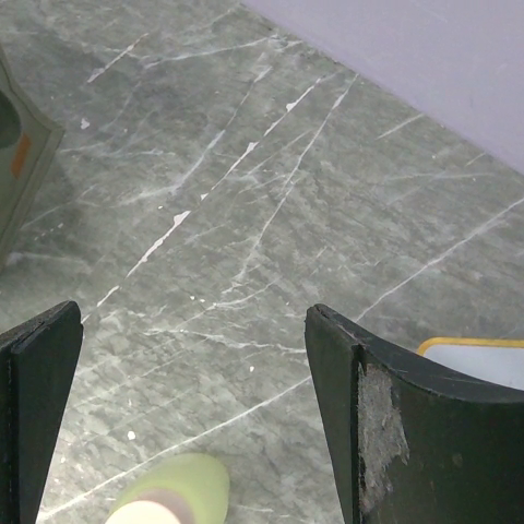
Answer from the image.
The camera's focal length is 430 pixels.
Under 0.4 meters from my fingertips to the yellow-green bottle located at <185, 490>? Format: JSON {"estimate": true}
